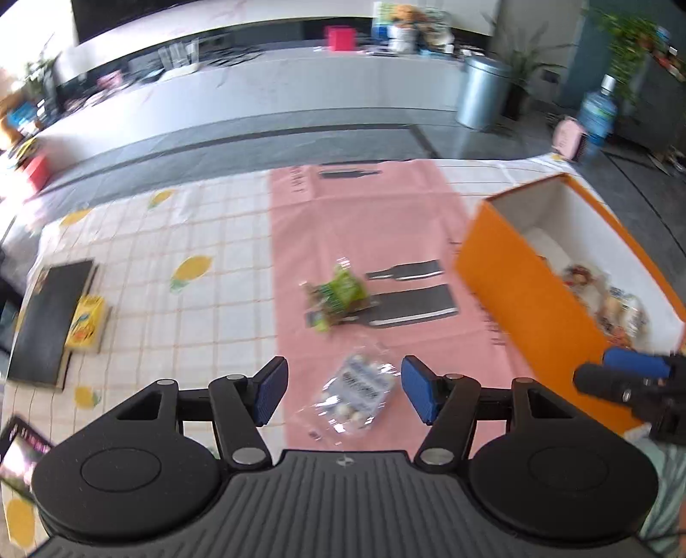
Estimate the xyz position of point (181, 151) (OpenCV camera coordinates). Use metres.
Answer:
(-0.761, -0.629, 1.261)

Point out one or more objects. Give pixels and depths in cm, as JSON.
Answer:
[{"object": "orange box", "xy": [522, 300], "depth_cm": 30.0}, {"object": "green snack packet", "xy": [337, 295], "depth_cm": 32.3}]

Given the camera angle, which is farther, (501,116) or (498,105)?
(501,116)

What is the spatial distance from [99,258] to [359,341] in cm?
41.0

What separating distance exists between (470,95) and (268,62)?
102.6 centimetres

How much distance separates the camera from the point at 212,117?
4.500ft

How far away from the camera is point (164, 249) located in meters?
0.399

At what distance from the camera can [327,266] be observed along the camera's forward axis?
1.275 ft

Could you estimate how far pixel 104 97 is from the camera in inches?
44.32

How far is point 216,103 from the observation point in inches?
51.88

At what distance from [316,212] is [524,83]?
1.949m

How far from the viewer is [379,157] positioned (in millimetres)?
1235

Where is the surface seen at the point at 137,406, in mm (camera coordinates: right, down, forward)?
(-58, 34, 71)

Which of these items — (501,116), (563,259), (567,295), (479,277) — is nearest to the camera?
(567,295)

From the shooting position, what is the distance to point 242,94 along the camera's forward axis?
131.8 centimetres

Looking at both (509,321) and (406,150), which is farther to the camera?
(406,150)

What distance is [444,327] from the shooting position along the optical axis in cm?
34.5

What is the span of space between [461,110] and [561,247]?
1.393 m
